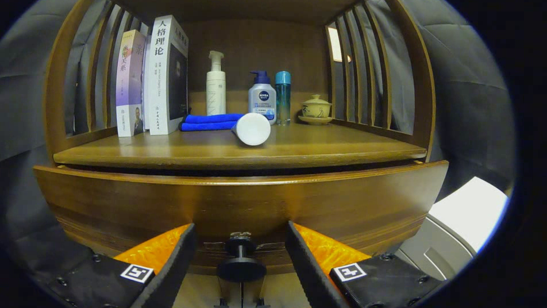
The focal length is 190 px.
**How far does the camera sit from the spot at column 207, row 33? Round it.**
40 cm

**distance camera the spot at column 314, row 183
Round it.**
14 cm

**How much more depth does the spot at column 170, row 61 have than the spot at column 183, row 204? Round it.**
14 cm

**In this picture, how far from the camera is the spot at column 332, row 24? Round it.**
41 cm

